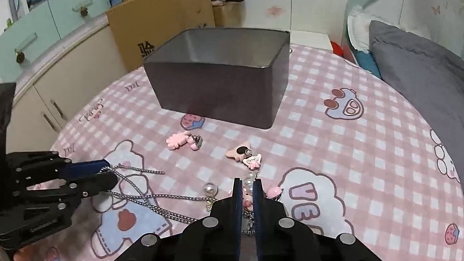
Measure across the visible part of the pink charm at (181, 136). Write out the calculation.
Physical span: about 2.5 cm
Opposite edges: (167, 146), (189, 132)
Apparent span = sqrt((189 - 167)^2 + (146 - 132)^2) = 26 px
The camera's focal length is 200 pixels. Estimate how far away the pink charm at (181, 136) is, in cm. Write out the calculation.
Distance from the camera = focal length * physical span / apparent span = 200 * 2.5 / 26 = 19.2 cm
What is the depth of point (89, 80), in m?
0.713
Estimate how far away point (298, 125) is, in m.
0.191
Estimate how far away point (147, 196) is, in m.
0.150
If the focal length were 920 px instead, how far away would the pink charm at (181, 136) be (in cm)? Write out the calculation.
Distance from the camera = focal length * physical span / apparent span = 920 * 2.5 / 26 = 88.5 cm
